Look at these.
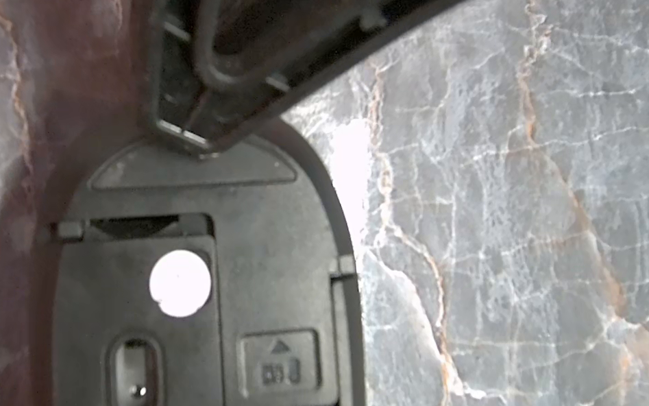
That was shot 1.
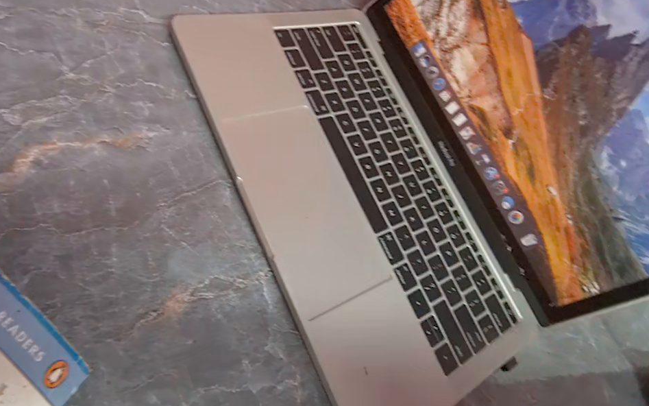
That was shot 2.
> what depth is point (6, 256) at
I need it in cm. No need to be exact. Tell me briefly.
About 20 cm.
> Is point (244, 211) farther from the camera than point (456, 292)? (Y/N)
N.
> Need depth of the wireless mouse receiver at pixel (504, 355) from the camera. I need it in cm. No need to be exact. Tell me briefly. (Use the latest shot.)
About 38 cm.
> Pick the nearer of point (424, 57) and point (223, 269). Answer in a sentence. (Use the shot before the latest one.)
It looks like point (223, 269) is nearer.
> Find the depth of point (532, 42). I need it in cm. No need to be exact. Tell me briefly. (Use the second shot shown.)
42 cm, roughly.
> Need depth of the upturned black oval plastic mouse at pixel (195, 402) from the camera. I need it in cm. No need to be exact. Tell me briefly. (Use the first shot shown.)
7 cm or so.
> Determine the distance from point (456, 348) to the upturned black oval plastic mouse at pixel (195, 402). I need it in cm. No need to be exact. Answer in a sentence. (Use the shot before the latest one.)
I'd say 8 cm.
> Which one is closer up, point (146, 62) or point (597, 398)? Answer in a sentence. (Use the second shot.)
Pretty sure it's point (146, 62).
